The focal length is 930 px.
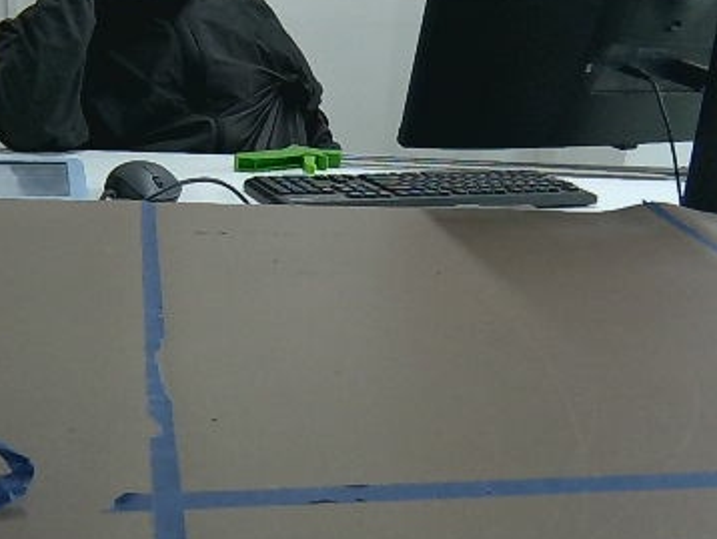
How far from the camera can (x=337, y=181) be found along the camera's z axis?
1.185 m

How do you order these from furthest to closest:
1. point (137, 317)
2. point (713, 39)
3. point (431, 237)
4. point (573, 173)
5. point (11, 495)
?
point (573, 173) > point (713, 39) > point (431, 237) > point (137, 317) > point (11, 495)

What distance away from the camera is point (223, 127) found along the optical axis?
4.755 feet

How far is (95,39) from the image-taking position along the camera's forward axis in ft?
4.675

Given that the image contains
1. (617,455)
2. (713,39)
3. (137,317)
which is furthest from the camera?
(713,39)

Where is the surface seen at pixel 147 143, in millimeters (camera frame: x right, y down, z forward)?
(-322, -192, 1412)

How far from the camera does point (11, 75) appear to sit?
4.156 ft

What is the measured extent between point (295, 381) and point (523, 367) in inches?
4.52

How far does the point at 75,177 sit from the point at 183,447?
738mm

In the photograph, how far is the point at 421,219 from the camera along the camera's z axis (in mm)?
692

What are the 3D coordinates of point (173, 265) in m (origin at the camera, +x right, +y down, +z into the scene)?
(-0.109, -0.002, 0.542)

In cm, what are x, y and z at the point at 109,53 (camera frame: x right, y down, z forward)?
(-38.2, -33.1, 142.6)

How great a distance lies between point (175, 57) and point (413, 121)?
0.770m

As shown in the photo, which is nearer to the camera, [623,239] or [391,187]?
[623,239]

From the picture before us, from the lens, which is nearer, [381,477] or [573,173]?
[381,477]

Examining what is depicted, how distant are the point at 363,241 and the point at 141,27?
957 mm

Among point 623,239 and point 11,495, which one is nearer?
point 11,495

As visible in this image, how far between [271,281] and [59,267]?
4.77 inches

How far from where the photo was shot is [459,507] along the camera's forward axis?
32.1 centimetres

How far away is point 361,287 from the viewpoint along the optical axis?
534mm

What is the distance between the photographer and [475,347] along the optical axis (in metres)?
0.463

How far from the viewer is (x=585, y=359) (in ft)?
1.517

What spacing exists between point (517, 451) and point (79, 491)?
0.551ft
